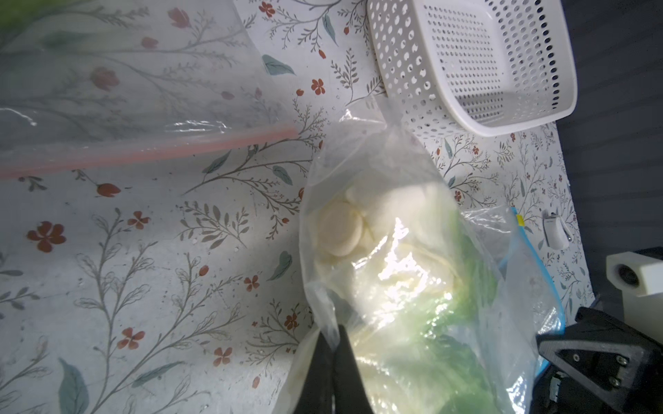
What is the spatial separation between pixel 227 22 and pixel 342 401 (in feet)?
0.877

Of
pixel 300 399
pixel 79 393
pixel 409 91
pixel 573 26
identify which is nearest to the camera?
pixel 300 399

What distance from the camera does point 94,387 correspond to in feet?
0.486

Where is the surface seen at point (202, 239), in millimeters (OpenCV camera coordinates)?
(-102, 24, 184)

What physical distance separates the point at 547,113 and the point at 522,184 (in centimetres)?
14.0

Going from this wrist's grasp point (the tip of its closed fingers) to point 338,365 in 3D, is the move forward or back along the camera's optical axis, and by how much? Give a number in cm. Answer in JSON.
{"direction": "back", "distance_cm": 2.3}

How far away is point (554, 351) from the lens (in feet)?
0.740

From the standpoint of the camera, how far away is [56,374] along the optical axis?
0.463 feet

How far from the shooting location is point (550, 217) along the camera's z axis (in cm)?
45.3

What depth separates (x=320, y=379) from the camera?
0.221 feet

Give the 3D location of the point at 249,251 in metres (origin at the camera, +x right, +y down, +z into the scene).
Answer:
(-0.070, 0.036, 0.199)

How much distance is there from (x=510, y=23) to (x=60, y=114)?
0.598 meters

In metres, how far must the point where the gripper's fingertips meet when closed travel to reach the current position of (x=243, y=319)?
0.126

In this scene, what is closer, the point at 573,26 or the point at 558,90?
the point at 558,90

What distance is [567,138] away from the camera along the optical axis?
0.544m

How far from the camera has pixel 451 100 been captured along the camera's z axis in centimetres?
20.6

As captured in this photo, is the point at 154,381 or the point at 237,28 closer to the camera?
the point at 154,381

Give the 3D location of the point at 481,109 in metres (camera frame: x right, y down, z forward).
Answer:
(0.244, -0.147, 0.377)

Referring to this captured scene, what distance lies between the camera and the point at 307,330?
217mm

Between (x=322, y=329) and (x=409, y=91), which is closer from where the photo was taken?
(x=322, y=329)

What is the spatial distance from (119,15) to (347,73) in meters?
0.198

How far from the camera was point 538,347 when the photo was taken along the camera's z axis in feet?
0.751

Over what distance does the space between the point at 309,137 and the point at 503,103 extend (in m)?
0.386

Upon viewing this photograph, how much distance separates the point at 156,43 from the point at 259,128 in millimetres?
93

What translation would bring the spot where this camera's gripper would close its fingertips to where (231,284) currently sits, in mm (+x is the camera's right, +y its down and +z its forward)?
(-82, 9, 95)

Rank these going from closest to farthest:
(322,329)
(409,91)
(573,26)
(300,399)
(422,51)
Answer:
(300,399) < (322,329) < (422,51) < (409,91) < (573,26)

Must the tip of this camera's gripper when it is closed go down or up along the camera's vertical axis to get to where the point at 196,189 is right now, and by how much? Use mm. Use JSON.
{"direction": "up", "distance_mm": 63}
